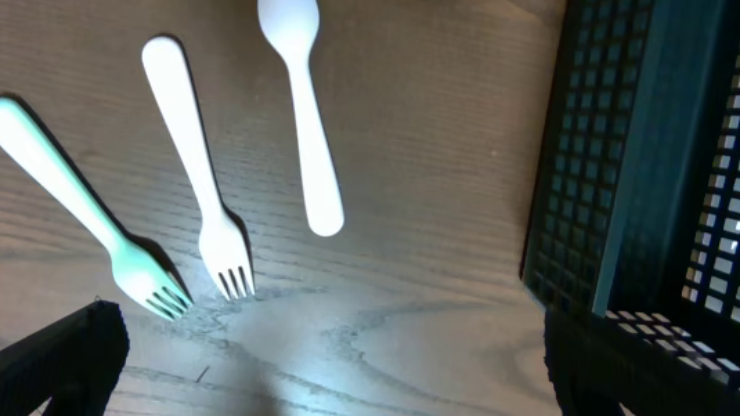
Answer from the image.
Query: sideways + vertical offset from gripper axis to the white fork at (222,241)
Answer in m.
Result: 0.064 left, then 0.085 down
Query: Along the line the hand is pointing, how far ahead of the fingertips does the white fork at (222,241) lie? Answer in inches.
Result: 6.0
